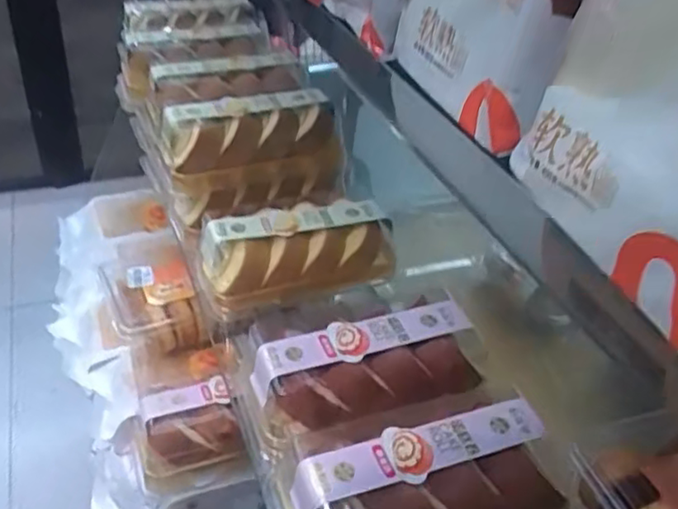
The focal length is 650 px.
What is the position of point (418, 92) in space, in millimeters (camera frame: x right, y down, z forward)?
(45, -93, 377)

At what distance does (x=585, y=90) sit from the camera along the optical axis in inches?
10.11

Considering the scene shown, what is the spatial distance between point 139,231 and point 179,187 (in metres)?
0.290

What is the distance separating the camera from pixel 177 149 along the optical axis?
26.34 inches

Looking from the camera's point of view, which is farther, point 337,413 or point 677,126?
point 337,413

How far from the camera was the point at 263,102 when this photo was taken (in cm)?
72.6

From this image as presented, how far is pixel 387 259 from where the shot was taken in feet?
2.299

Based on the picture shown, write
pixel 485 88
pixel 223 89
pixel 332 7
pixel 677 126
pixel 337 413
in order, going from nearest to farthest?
pixel 677 126 < pixel 485 88 < pixel 332 7 < pixel 337 413 < pixel 223 89

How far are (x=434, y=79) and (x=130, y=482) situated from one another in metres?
0.540

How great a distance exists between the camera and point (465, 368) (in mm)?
561

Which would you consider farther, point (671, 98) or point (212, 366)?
point (212, 366)

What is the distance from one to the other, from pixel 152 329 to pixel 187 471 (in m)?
0.162

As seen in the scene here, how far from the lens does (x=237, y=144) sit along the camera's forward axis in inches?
28.55

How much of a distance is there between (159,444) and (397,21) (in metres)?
0.449

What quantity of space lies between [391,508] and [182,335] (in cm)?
38.3

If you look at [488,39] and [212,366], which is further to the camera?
[212,366]

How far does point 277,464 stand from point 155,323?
0.264m

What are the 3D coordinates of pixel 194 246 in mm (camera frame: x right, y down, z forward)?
(-161, -9, 714)

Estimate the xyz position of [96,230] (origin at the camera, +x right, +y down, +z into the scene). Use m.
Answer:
(-0.356, -0.036, 0.929)

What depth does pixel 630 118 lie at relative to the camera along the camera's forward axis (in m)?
0.238

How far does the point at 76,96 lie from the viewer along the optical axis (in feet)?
6.841

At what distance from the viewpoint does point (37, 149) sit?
216.7cm

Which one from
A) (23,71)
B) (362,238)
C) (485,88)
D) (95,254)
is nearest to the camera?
(485,88)
